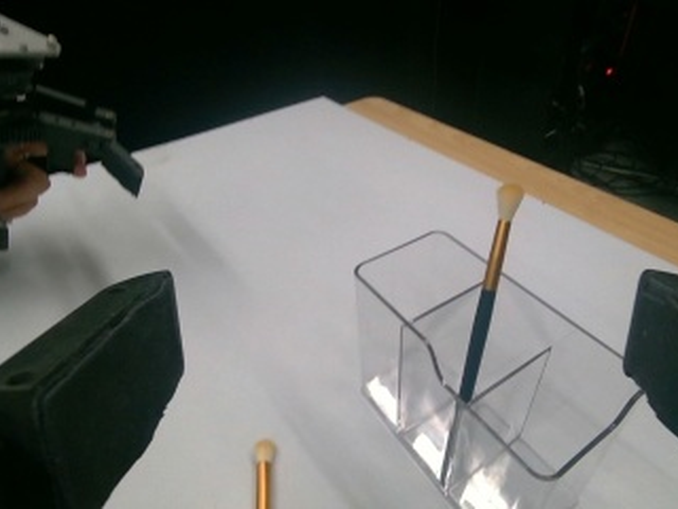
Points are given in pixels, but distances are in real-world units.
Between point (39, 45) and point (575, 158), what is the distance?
6.323 ft

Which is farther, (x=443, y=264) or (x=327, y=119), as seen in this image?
(x=327, y=119)

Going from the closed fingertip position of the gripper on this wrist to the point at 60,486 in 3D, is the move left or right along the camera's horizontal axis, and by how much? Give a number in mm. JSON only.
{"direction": "left", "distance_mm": 49}

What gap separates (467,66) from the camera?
1606 mm

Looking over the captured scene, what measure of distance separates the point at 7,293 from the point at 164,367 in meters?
0.401

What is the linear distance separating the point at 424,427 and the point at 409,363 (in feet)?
0.128

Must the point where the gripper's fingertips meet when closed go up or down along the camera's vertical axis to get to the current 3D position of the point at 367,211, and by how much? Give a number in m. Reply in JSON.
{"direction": "up", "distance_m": 0.050}

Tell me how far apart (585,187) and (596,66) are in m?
1.578

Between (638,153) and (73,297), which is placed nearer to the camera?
(73,297)

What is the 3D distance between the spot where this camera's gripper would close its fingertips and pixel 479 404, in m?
0.121

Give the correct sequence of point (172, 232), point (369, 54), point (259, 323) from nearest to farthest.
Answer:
point (259, 323), point (172, 232), point (369, 54)

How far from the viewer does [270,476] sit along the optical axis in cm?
25.5

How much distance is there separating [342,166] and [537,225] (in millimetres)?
230

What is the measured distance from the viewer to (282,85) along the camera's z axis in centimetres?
135.3

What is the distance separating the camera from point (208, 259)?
41.8 cm

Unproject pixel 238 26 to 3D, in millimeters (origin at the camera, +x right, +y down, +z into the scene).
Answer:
(-258, -588, 1196)

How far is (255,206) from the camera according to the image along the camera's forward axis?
1.586 feet

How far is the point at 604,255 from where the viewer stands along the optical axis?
389mm

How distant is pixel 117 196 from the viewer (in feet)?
1.691

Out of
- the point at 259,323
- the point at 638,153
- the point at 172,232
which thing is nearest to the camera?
the point at 259,323

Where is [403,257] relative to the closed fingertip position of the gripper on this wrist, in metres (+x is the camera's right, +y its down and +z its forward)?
(0.022, -0.005, 0.142)

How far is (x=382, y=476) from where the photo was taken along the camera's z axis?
25.4 centimetres

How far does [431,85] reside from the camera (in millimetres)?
1560

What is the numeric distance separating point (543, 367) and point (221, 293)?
25.4 centimetres

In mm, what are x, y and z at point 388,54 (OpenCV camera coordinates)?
(167, -665, 1519)

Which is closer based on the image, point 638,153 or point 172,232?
point 172,232

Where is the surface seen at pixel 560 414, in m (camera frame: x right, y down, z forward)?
(0.112, 0.081, 0.227)
